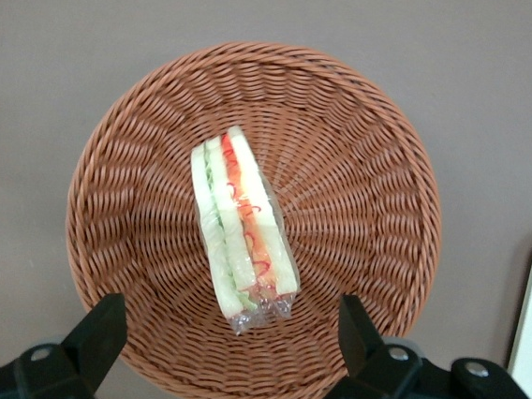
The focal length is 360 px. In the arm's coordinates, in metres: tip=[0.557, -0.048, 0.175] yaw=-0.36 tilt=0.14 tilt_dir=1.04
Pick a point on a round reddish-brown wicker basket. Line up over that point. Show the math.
Round reddish-brown wicker basket: at (341, 156)
Spot straight below the gripper: (238, 271)
Offset right in the picture ≈ 0.088 m
Offset up in the picture ≈ 0.073 m
Picture right, in the arm's axes = (cos(yaw), sin(yaw)) = (cos(-0.36), sin(-0.36)) = (0.936, -0.352)
Picture up, in the arm's axes = (-sin(yaw), cos(yaw)) = (0.352, 0.936)
Move = offset right * picture right + offset up * picture up = 0.088 * (0.936, -0.352) + 0.073 * (0.352, 0.936) = (0.108, 0.037) m
Goal = tip + move = (0.557, -0.048) + (0.108, 0.037) = (0.665, -0.011) m
Distance to move = sqrt(0.108^2 + 0.037^2) = 0.114 m
Lined up to begin with (within 0.02 m)? 0.114 >= 0.02, so no
